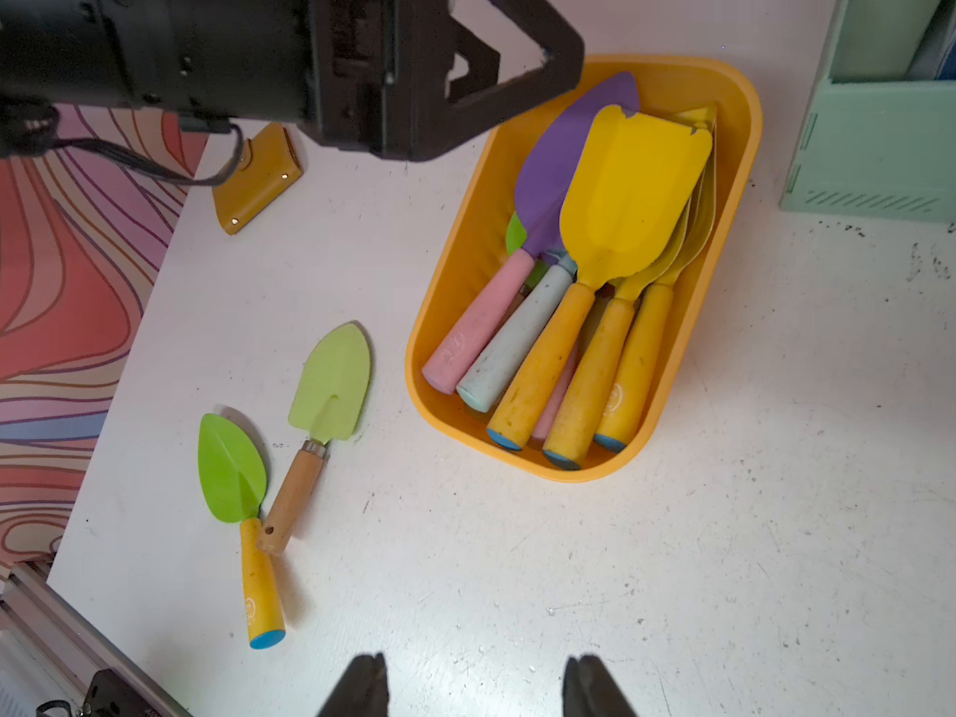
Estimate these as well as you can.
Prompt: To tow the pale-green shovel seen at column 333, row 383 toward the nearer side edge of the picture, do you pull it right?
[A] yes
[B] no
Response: [B]

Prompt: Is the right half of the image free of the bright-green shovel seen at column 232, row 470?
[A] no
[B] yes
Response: [B]

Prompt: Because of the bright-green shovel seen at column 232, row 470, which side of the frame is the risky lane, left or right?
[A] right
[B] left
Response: [B]

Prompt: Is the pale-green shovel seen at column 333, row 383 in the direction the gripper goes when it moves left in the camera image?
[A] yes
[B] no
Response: [A]

